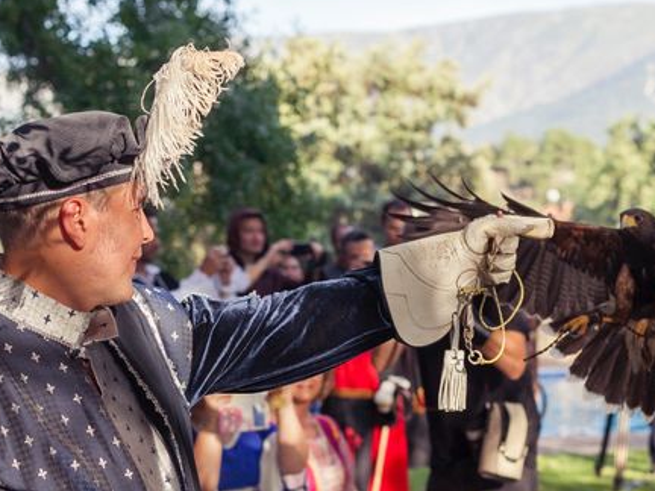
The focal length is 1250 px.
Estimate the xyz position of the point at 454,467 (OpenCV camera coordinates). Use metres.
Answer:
(0.53, 0.93, 5.21)

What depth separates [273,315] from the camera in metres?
2.54

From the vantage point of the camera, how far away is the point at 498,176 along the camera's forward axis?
44077mm

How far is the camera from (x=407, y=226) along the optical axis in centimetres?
388

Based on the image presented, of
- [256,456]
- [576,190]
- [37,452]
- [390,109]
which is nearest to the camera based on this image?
[37,452]

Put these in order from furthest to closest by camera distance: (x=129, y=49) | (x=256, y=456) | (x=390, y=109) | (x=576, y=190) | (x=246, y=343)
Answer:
(x=576, y=190), (x=390, y=109), (x=129, y=49), (x=256, y=456), (x=246, y=343)

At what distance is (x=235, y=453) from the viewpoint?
4834 mm

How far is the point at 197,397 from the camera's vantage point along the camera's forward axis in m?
2.59

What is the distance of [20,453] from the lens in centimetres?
214

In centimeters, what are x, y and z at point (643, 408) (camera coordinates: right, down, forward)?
(89, 46, 347)

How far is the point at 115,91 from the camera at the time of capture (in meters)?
11.4

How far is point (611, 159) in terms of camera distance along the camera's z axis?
156 feet

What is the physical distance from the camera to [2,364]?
2192 mm

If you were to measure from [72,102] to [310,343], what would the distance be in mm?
9368

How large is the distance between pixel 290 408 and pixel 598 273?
1458mm

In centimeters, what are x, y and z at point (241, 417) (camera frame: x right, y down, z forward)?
(-33, 67, 483)

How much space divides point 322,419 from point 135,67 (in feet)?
22.2

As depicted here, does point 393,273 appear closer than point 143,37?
Yes

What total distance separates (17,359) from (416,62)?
33208 mm

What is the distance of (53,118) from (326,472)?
3.20 meters

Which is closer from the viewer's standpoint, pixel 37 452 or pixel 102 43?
pixel 37 452

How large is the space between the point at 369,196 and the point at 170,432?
100 ft

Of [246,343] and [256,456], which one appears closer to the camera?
[246,343]
